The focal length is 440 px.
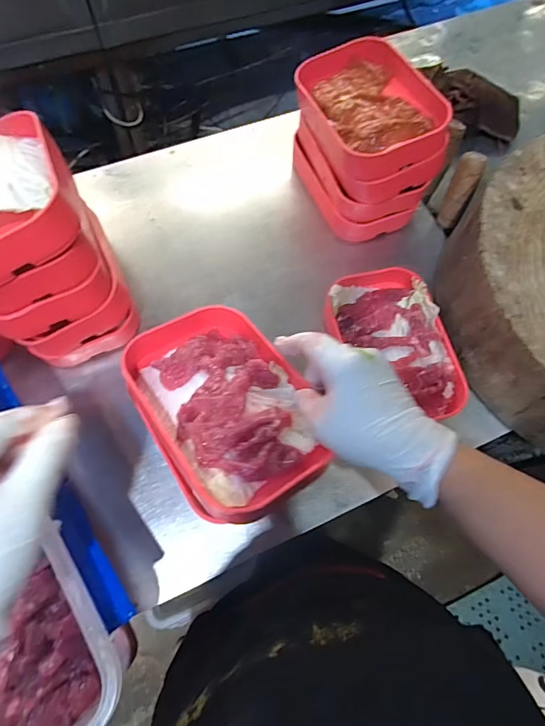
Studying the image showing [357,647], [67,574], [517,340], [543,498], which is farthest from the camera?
[517,340]

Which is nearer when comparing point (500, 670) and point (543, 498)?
point (500, 670)

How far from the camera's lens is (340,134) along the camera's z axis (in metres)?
0.493

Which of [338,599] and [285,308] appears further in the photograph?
[285,308]

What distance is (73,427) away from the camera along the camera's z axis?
27.4 centimetres

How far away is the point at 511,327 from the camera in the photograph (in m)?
0.423

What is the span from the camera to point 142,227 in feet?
1.885

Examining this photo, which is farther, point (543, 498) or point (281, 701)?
point (543, 498)

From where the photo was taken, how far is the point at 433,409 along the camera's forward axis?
1.591ft

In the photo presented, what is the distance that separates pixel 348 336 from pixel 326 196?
0.643ft

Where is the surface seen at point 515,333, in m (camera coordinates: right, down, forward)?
(0.234, -0.028, 0.421)

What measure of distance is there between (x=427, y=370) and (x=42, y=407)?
38.5 centimetres

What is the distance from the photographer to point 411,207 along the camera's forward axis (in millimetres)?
557

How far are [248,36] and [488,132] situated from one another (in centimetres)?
120.9

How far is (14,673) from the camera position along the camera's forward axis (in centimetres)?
34.9

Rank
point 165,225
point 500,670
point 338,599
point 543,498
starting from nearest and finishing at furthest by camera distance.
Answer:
point 500,670
point 543,498
point 338,599
point 165,225

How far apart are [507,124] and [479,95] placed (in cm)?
6.3

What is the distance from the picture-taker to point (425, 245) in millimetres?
594

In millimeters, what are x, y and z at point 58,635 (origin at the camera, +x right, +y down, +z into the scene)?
(-173, 221, 353)

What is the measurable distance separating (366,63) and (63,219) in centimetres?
41.8

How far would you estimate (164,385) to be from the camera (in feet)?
1.250

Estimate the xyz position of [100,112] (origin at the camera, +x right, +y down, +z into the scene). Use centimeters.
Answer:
(-45.6, -66.4, 115.7)

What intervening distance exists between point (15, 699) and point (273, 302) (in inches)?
17.42
